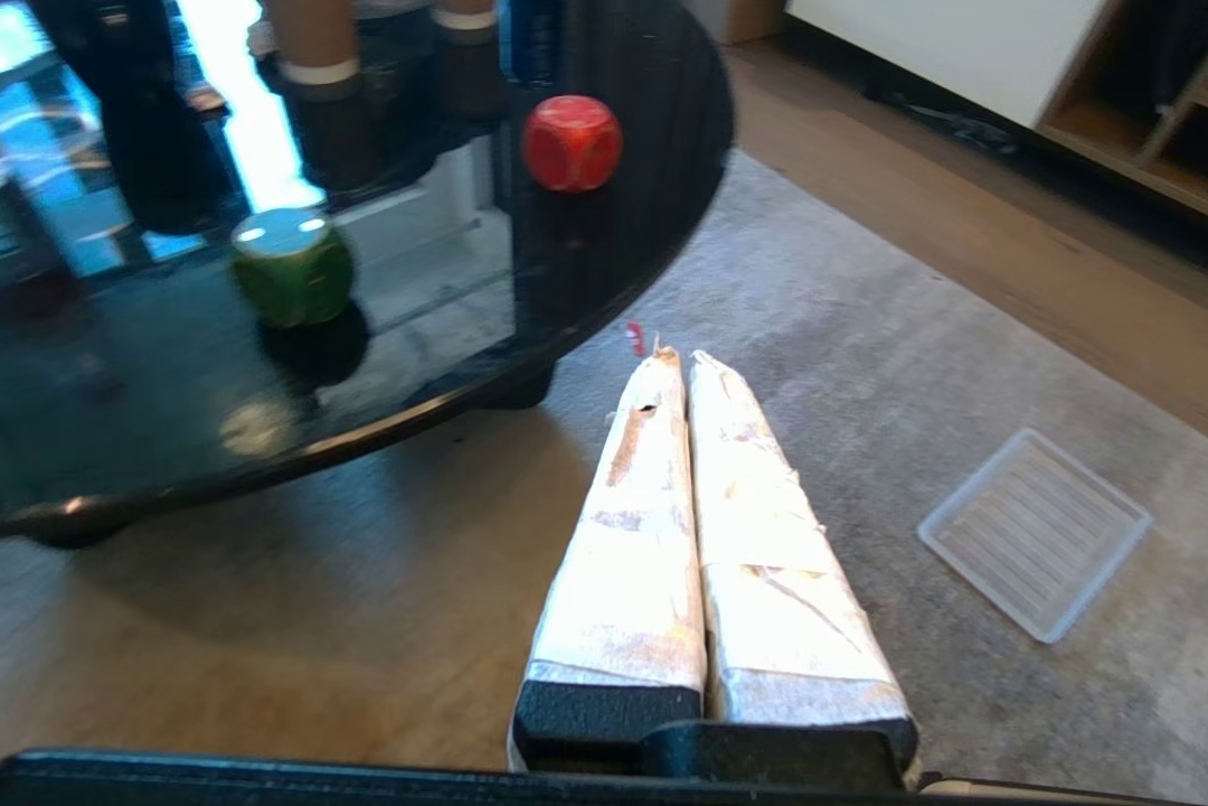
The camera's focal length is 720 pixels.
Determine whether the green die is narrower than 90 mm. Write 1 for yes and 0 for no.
1

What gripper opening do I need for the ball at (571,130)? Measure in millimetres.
About 68 mm.

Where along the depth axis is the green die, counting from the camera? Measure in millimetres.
About 373 mm.

